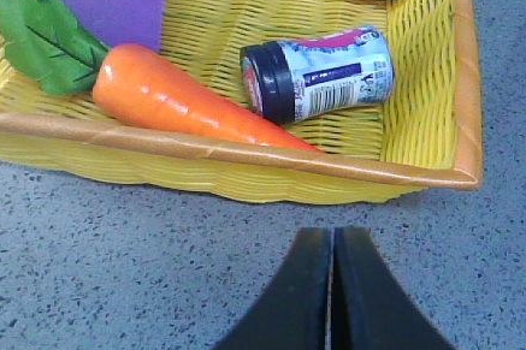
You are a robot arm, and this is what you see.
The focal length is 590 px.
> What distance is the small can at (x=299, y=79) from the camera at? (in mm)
The depth is 321 mm.
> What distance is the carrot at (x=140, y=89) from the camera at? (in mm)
The depth is 308 mm.
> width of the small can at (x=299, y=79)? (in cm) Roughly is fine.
It measures about 4 cm.
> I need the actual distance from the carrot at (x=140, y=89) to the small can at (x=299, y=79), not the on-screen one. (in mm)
Around 83 mm.
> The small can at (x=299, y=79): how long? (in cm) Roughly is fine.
8 cm.
